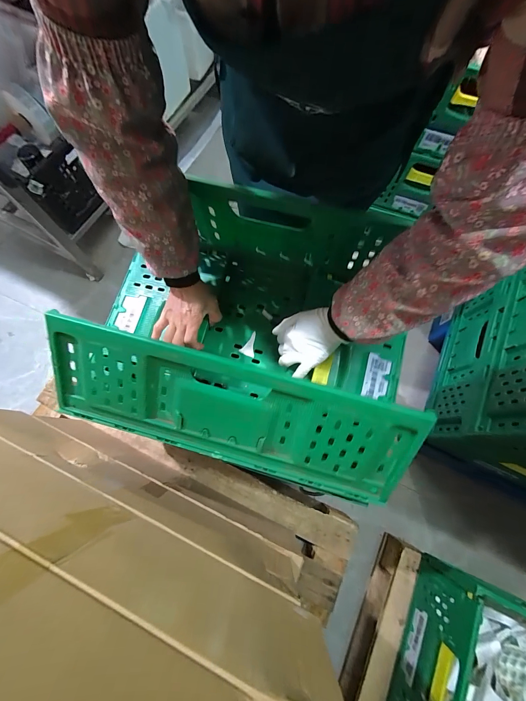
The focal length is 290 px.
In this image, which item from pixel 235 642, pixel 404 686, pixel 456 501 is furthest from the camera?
pixel 456 501

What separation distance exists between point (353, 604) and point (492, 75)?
118.7 cm

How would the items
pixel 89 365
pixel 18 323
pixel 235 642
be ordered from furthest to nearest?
1. pixel 18 323
2. pixel 89 365
3. pixel 235 642

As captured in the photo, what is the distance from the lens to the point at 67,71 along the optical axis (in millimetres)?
262

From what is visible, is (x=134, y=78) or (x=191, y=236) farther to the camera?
(x=191, y=236)

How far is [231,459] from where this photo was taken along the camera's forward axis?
49.4 cm

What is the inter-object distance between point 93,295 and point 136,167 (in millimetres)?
1045

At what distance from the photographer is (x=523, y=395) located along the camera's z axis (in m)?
0.574

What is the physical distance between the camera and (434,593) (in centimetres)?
72.6

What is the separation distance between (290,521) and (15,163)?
4.823 feet

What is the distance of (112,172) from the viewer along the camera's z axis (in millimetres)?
340

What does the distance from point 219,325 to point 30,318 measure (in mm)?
1062

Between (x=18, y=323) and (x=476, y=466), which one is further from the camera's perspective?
(x=18, y=323)

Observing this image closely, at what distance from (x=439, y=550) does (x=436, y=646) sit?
0.332m

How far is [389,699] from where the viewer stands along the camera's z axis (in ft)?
2.297

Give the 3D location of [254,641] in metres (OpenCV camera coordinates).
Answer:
(-0.009, 0.325, 0.319)

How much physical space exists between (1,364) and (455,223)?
146.9 centimetres

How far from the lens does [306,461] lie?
466mm

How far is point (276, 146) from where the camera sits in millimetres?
515

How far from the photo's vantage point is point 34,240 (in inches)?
48.41

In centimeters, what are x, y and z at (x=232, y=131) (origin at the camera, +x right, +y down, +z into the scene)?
(-5.7, -40.9, 53.5)

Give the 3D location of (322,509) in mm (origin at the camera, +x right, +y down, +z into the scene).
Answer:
(178, 471, 848)

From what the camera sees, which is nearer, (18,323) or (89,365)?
(89,365)
